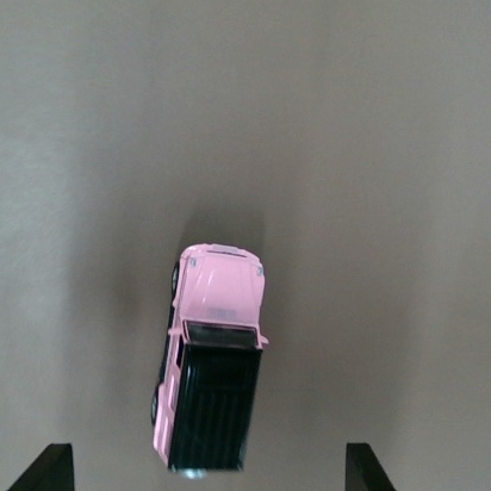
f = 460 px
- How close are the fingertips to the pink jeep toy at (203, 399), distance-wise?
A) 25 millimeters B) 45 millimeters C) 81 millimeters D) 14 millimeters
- C) 81 millimeters
